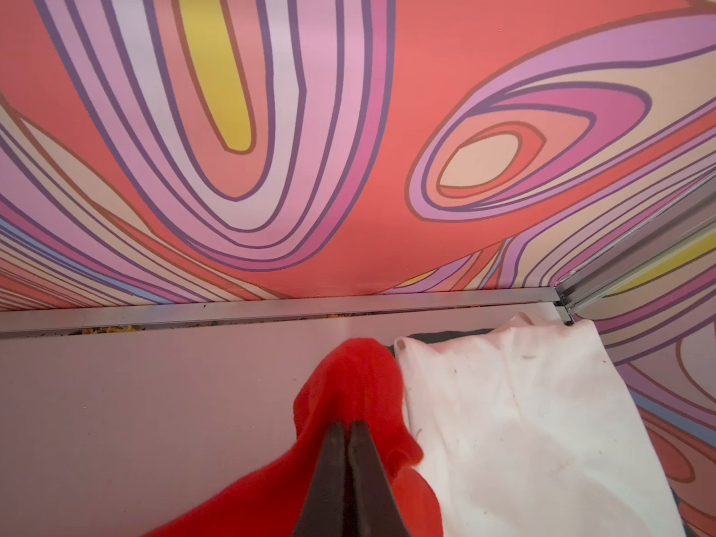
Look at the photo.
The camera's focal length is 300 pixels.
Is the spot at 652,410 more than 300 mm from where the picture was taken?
yes
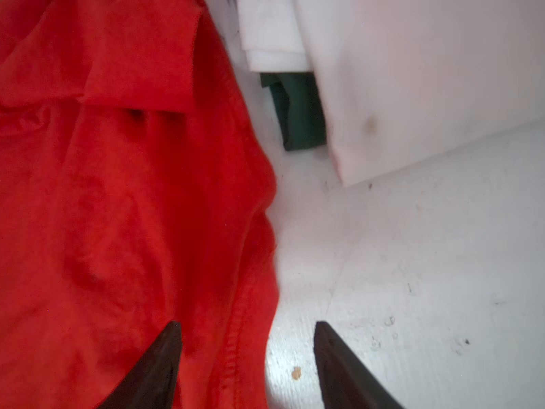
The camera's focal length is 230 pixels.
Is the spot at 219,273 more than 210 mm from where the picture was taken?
no
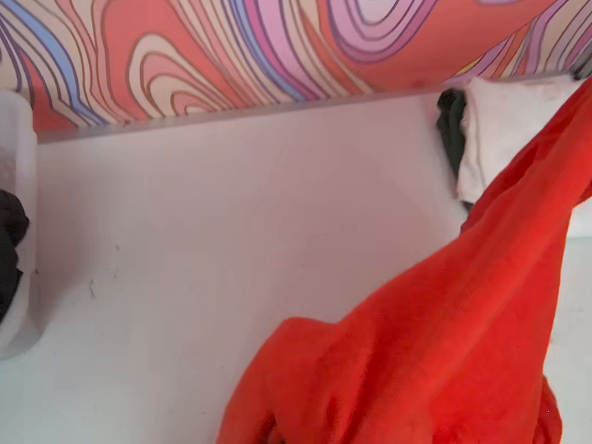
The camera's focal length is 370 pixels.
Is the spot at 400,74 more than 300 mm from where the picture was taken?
yes
